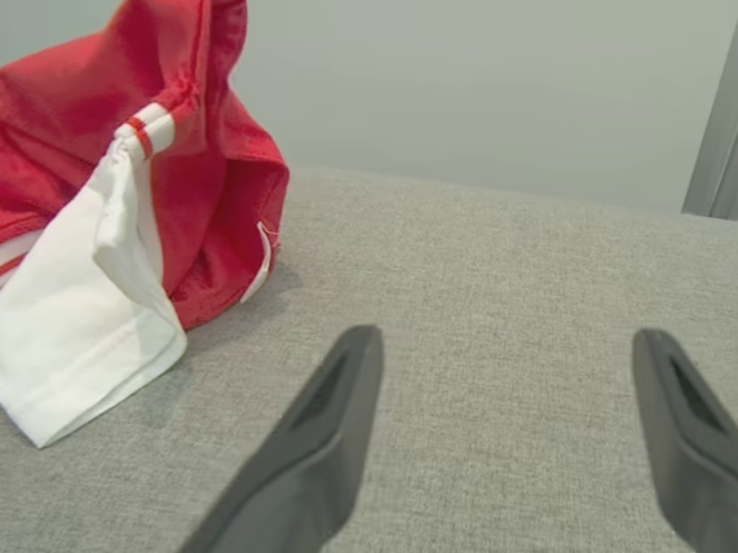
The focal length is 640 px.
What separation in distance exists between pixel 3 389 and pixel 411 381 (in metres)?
0.148

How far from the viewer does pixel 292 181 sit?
0.441 metres

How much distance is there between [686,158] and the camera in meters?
0.676

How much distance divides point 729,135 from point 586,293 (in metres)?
0.472

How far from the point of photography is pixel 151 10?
244mm

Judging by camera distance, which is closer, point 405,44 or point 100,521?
point 100,521

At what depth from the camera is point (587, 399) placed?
0.248 m

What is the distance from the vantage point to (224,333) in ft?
0.969

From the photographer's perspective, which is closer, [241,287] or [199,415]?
[199,415]

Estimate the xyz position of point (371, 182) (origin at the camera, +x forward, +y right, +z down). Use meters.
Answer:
(0.443, 0.004, -0.064)

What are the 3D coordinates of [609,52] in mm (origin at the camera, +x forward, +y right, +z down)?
(645, 253, -238)

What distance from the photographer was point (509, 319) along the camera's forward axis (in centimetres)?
29.6

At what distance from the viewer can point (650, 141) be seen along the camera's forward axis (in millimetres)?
678

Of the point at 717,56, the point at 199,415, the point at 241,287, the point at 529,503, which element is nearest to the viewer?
the point at 529,503

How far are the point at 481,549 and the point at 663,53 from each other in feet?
1.988

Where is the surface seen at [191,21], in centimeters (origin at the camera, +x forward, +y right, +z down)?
(23.3, -5.8, -8.7)

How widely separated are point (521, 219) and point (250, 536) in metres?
0.350

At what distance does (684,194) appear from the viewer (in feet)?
2.283

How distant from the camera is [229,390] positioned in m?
0.263

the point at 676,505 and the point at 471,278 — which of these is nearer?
the point at 676,505

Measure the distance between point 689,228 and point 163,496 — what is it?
0.347 m

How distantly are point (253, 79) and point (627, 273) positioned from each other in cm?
56.0

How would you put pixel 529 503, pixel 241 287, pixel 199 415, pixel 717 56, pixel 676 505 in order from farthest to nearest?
pixel 717 56, pixel 241 287, pixel 199 415, pixel 529 503, pixel 676 505
